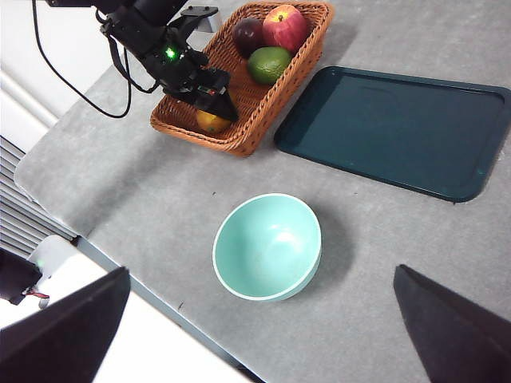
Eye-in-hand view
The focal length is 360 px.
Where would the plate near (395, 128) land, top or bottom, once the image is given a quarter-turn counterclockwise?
Top
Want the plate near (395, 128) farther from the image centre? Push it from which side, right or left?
Left
